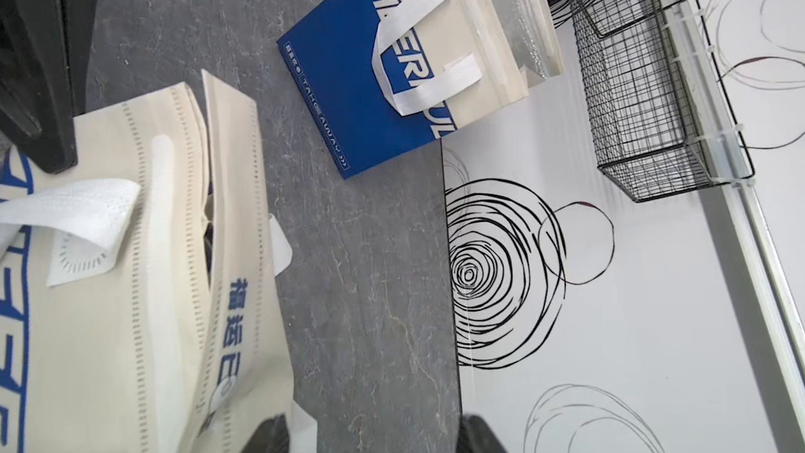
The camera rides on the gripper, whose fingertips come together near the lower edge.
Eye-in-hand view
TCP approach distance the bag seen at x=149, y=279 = 2.4 in
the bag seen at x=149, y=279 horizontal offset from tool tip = 3.3 in left
